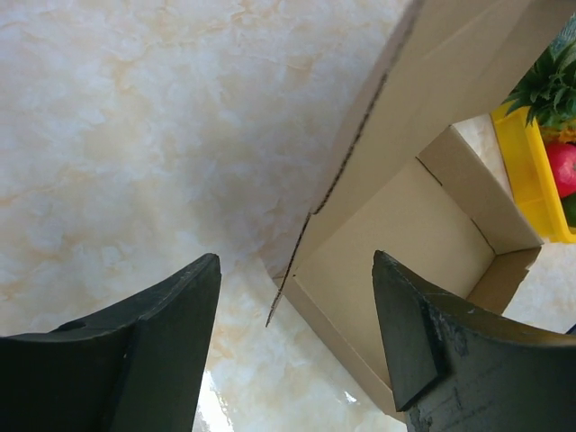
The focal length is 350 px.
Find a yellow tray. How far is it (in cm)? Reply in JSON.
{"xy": [528, 170], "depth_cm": 47.1}
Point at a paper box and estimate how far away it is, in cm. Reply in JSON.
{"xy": [433, 209], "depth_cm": 44.5}
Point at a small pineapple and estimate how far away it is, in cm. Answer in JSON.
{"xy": [546, 89], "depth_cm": 40.9}
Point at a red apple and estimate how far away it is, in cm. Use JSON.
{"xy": [561, 153], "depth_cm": 45.7}
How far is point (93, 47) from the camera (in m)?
0.336
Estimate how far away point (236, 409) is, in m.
0.312
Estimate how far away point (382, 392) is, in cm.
32.7
